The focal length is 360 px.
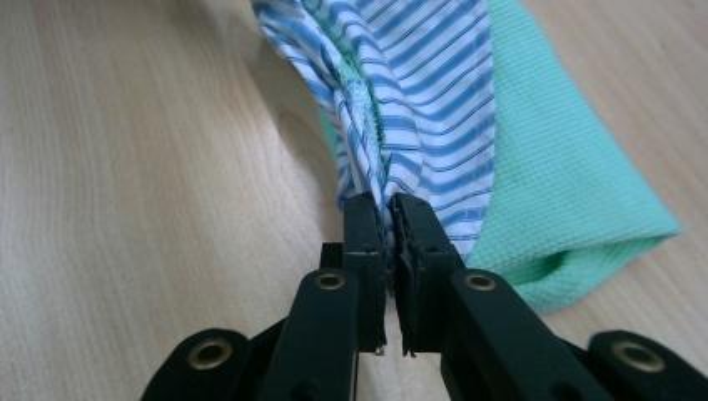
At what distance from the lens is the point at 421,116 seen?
0.476 ft

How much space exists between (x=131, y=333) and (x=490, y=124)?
134 millimetres

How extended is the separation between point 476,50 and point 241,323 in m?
0.13

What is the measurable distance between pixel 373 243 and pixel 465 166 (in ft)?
0.20

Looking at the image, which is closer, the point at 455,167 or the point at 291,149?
the point at 455,167

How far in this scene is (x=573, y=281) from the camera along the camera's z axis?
0.447 ft

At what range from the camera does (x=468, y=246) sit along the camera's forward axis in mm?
106

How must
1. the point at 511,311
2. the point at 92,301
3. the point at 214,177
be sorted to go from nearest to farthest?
the point at 511,311 → the point at 92,301 → the point at 214,177

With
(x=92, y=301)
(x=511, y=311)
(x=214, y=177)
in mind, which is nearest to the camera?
(x=511, y=311)

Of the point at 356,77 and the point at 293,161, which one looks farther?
the point at 293,161

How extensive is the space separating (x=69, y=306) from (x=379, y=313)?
102mm

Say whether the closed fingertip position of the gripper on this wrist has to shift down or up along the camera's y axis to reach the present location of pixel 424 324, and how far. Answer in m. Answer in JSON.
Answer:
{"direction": "down", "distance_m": 0.020}

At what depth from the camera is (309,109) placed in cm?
15.6

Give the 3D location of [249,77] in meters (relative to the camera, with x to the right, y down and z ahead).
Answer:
(-0.045, -0.053, 0.156)

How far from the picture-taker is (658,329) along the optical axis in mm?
144

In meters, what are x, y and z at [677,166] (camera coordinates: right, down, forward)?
(0.161, -0.017, 0.180)

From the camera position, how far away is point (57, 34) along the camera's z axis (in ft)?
0.49

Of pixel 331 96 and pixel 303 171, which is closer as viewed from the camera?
pixel 331 96

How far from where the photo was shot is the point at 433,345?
0.253 ft

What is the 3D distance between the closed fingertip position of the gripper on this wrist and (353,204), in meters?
0.02

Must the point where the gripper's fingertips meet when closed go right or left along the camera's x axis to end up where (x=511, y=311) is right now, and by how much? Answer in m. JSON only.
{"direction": "right", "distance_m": 0.018}

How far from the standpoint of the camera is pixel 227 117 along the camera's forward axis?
0.483ft

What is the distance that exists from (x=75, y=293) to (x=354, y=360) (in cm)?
10.6

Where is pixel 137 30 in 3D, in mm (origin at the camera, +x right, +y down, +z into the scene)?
(-93, -73, 156)

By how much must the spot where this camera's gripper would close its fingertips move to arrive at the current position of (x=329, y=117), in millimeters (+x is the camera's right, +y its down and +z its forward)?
(-17, -34, 8)

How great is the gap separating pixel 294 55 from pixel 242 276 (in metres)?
0.08

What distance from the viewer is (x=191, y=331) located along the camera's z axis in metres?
0.12
